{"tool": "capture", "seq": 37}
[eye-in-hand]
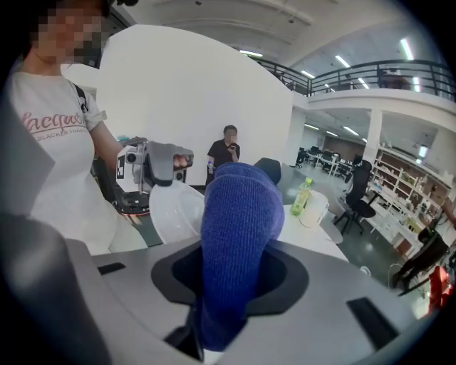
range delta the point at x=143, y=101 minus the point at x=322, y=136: -413cm.
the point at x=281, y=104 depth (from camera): 161cm.
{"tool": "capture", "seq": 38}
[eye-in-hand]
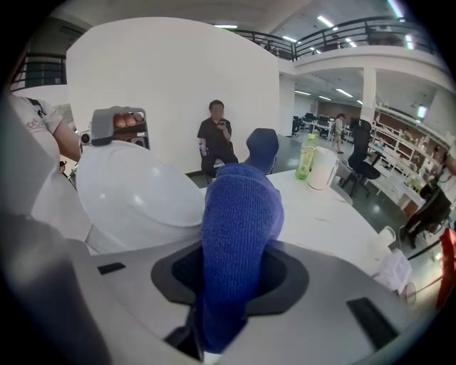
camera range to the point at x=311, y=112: 514cm.
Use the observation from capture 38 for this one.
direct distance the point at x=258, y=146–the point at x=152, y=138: 160cm.
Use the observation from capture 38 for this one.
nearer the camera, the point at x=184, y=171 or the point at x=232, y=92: The point at x=232, y=92.
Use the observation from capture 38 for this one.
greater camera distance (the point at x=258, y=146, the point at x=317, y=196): The point at x=258, y=146.
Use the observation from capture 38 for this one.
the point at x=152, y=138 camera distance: 139cm.
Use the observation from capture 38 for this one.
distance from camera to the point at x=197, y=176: 194cm.
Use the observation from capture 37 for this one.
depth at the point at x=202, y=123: 155cm.
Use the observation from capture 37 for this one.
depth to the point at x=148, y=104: 122cm.
